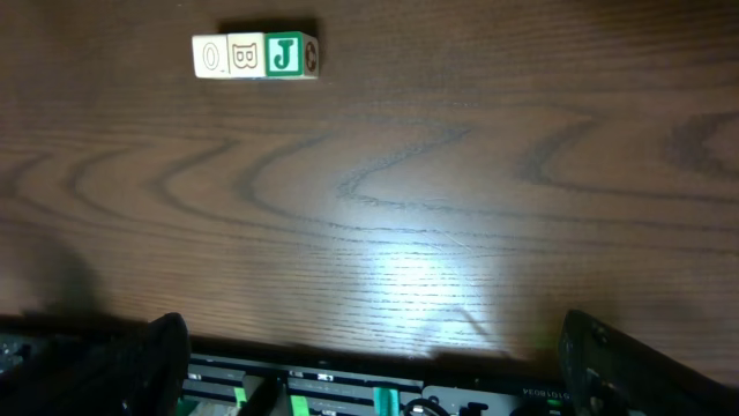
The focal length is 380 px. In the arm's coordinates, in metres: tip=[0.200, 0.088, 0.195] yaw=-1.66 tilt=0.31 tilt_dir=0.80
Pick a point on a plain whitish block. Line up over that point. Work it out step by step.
Plain whitish block: pixel (209, 44)
Where the gripper would land: (432, 190)
Offset right in the image ≈ -0.167 m
Offset up in the image ≈ 0.108 m
Image right, in the arm's axes = (cos(yaw), sin(yaw)) = (cos(-1.66), sin(-1.66)) = (-0.089, -0.996)
Image up, in the arm's axes = (-sin(yaw), cos(yaw)) = (0.996, -0.089)
Move = offset right × image right + offset up × image up = -0.167 × (-0.089, -0.996) + 0.108 × (0.996, -0.089) = (0.122, 0.157) m
New position = tip + move = (0.200, 0.088) + (0.122, 0.157) = (0.322, 0.245) m
Distance to move = √(0.122² + 0.157²) = 0.199 m
Lined up already (within 0.02 m)? 0.199 ≥ 0.02, so no
